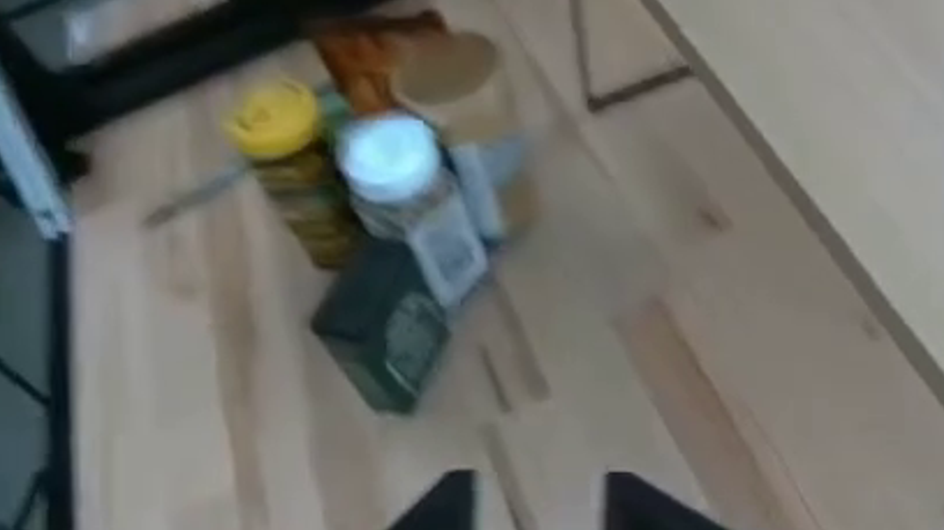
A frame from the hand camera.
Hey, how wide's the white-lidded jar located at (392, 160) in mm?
48 mm
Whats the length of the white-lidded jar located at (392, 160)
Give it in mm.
107 mm
